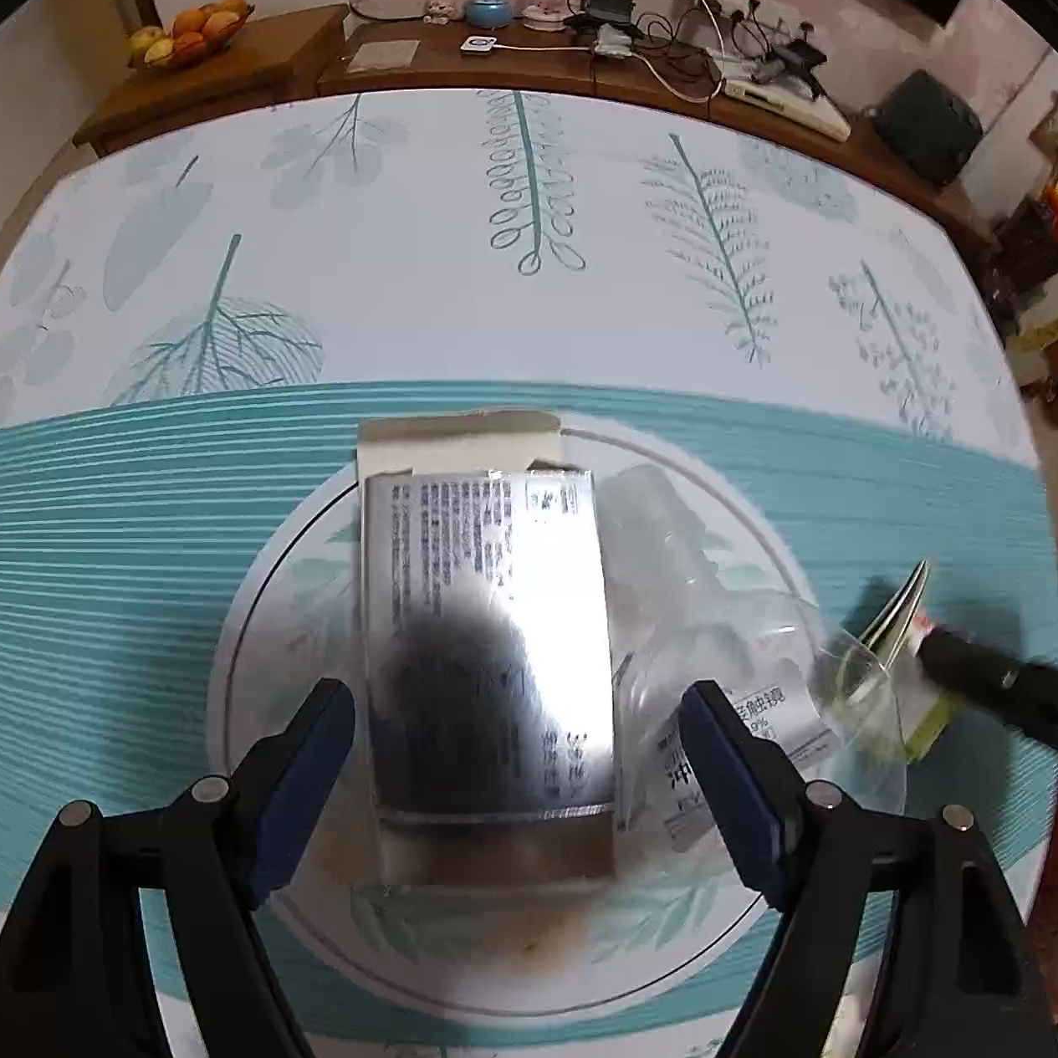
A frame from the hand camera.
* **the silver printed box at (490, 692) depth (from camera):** 118mm
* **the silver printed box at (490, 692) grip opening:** 59mm
